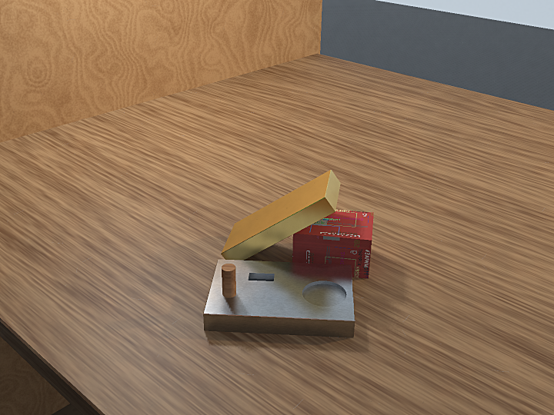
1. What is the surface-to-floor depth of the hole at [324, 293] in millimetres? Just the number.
4
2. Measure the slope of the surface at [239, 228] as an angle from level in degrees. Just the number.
36
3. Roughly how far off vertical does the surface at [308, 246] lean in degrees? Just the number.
0
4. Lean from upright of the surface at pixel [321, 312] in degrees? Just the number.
90
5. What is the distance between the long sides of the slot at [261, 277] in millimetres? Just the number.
15
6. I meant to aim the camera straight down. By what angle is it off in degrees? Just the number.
62
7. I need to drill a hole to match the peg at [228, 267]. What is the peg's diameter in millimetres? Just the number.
15
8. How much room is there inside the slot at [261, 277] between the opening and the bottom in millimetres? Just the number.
8
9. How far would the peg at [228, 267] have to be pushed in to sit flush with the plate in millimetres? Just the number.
34
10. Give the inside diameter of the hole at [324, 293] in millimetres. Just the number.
48
